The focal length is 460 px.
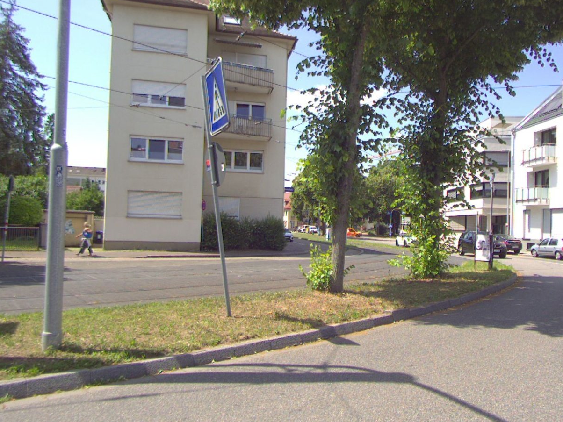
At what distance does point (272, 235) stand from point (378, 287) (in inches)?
787

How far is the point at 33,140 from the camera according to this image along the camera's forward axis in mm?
42136

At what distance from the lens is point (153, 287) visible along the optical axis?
1105 cm

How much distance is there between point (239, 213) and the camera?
29731mm

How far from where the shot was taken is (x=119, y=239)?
25909 millimetres

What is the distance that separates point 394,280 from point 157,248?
16701 mm

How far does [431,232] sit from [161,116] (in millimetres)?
18830

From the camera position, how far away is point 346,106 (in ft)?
28.9

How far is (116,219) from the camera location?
84.9ft

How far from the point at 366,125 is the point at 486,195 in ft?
136

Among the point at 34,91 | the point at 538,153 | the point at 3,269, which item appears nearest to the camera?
the point at 3,269

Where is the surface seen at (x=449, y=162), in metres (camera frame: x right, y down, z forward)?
(4.58, -1.26, 12.38)

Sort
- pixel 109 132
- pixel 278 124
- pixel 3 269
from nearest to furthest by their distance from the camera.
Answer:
pixel 3 269 < pixel 109 132 < pixel 278 124

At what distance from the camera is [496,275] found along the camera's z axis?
12206mm

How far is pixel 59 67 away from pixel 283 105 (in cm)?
500

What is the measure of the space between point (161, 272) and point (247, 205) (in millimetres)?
16094

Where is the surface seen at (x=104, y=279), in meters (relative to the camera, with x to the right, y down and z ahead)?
(-4.51, 1.69, 11.92)

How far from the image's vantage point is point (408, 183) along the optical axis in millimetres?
12293

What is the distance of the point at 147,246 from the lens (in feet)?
83.5

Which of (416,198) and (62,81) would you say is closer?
(62,81)

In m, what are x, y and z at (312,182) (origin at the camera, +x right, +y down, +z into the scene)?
(0.62, -0.56, 9.19)

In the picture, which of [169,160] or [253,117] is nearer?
[169,160]

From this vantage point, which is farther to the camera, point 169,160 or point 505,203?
point 505,203
